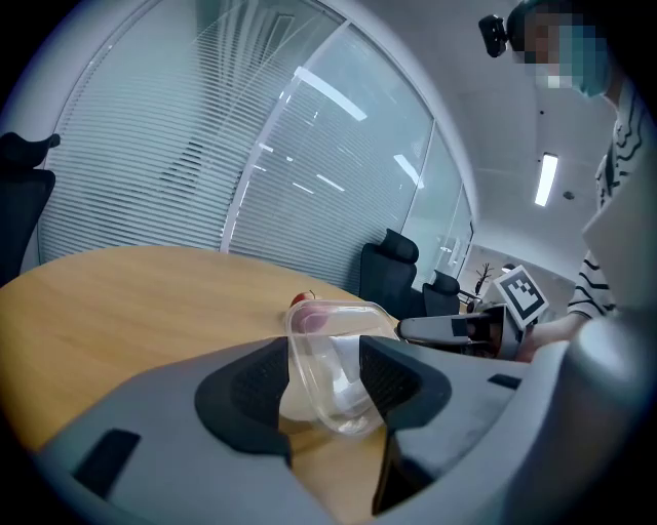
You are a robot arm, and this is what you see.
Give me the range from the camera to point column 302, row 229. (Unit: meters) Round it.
I'd estimate 0.77 meters.
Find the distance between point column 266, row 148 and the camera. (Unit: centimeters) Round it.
The camera is 55 centimeters from point column 266, row 148.
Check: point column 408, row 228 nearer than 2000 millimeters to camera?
yes
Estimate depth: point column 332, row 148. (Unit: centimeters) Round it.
The camera is 70 centimeters from point column 332, row 148.
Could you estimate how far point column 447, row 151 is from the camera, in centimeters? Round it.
129 centimeters.
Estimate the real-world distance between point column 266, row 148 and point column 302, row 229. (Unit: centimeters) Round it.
41 centimeters or so.
